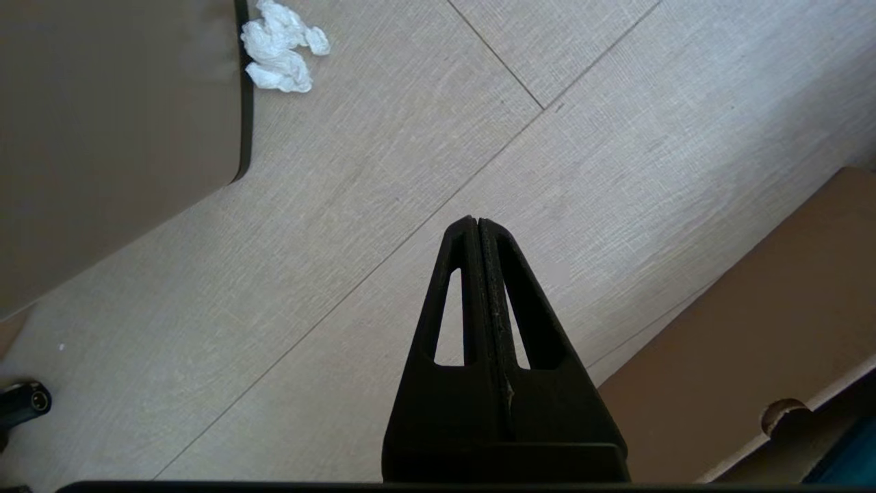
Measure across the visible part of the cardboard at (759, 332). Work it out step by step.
Actual size ≈ 12.1 cm
Opposite edges: (715, 283), (823, 403)
Size in the image = √((823 - 715)² + (403 - 283)²) = 161 px
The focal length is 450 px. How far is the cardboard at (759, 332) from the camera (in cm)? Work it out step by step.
Depth = focal length · actual size / size in the image = 450 · 12.1 / 161 = 33.8 cm
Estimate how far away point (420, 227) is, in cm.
35.3
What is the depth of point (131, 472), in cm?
49.9
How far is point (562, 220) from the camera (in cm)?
34.5
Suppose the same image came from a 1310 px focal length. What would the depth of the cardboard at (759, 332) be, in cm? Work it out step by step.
Depth = focal length · actual size / size in the image = 1310 · 12.1 / 161 = 98.5 cm
